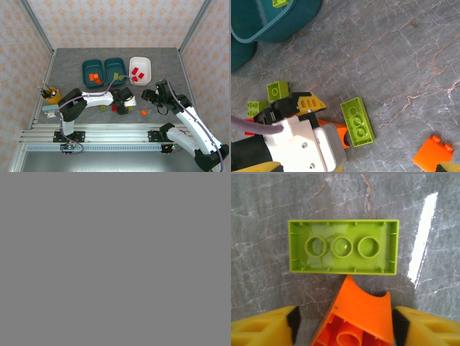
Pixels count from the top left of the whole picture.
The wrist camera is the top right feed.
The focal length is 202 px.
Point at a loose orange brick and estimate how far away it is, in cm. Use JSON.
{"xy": [433, 154], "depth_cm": 22.0}
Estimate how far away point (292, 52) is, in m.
0.35
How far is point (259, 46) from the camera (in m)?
0.39
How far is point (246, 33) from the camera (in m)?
0.34
